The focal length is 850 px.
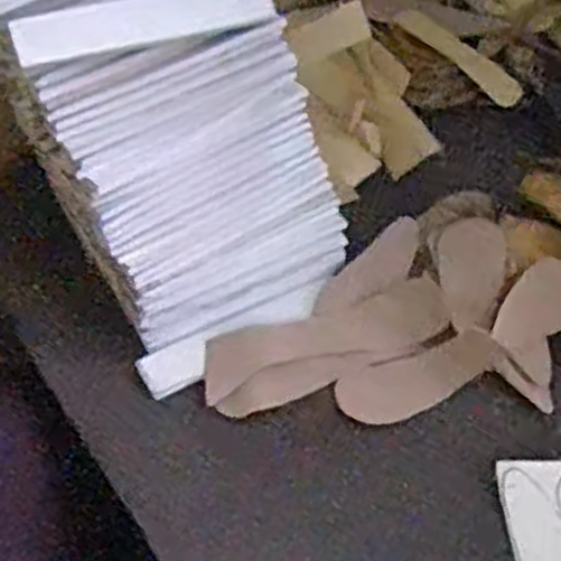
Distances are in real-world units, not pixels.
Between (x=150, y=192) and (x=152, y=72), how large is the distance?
5.1 centimetres

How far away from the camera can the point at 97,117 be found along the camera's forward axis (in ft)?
1.12

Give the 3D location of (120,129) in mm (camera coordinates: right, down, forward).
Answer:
(-66, -63, 347)

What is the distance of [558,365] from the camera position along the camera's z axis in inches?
15.94

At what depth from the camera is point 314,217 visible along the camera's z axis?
16.04 inches

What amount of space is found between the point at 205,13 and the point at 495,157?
0.639 feet

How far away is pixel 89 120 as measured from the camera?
1.114 feet

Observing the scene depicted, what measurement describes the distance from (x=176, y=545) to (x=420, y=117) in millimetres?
269

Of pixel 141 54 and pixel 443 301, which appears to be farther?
pixel 443 301

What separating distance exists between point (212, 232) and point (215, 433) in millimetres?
92

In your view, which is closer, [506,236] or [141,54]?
[141,54]

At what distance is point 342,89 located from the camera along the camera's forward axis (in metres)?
0.47

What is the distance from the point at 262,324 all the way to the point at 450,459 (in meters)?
0.11

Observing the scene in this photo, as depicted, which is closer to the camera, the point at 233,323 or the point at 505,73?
the point at 233,323

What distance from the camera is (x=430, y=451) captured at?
0.38 metres

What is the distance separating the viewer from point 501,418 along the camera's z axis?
392 mm

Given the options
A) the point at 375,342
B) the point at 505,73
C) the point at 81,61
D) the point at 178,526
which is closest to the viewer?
the point at 81,61

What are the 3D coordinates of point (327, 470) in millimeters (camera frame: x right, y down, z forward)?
(20, 84, 380)

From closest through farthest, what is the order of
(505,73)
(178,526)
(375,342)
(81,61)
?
(81,61) → (178,526) → (375,342) → (505,73)

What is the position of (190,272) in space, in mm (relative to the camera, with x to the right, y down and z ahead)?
(-41, -4, 389)

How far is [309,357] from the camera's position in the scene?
1.329 ft

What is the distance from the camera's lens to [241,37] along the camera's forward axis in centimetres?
35.7

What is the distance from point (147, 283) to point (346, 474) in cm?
12.2
